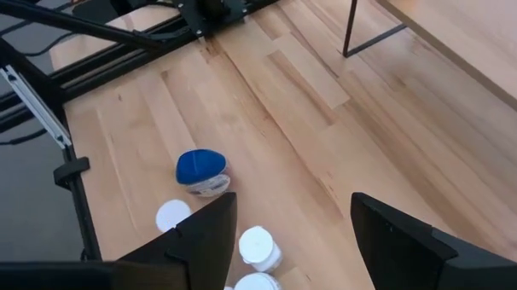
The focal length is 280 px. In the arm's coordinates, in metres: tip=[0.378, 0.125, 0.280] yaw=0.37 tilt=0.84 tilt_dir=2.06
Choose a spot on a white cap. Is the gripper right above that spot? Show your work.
White cap: pixel (173, 212)
Where the gripper would land: (309, 269)
Error right in the picture ≈ -0.169 m
Error up in the picture ≈ 0.063 m
Picture right, in the arm's axes = (cos(yaw), sin(yaw)) = (cos(0.37), sin(0.37)) = (0.932, 0.362)
Picture up, in the arm's axes = (-sin(yaw), cos(yaw)) = (-0.362, 0.932)
Move = error right × picture right + error up × picture up = -0.169 × (0.932, 0.362) + 0.063 × (-0.362, 0.932) = (-0.180, -0.002) m
New position = tip + move = (0.378, 0.125) + (-0.180, -0.002) = (0.198, 0.123) m
Distance to move = √((-0.180)² + (-0.002)²) = 0.180 m
Lined up (within 0.02 m)? 0.180 ≥ 0.02, so no
